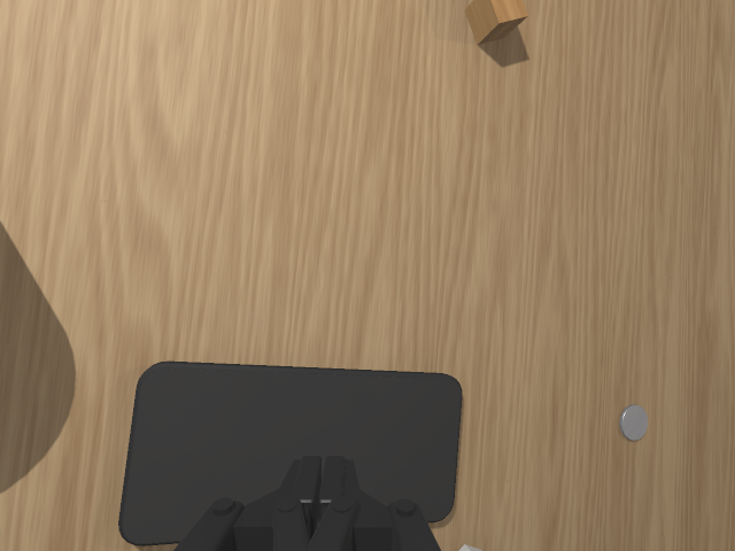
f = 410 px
### In the end effector's frame, what is the left/right and up/down move toward the block near (494, 18), in millimetres? Use a full sentence.
Centering the claw on the block near (494, 18) means moving it 80 millimetres to the right and 180 millimetres up.

### From the jaws, how far left or right is the coin near (633, 423), in millimetres? Use a full sentence.
The left-right offset of the coin near (633, 423) with respect to the end effector is 178 millimetres to the right.

### With respect to the gripper, is the phone near (273, 424) located on the left or on the right? Use a full sentence.
Relative to the end effector, the phone near (273, 424) falls on the left.

### Is the spot at pixel (110, 227) to the gripper's left or to its right? Use a full sentence.
With the gripper as reference, the spot at pixel (110, 227) sits to the left.

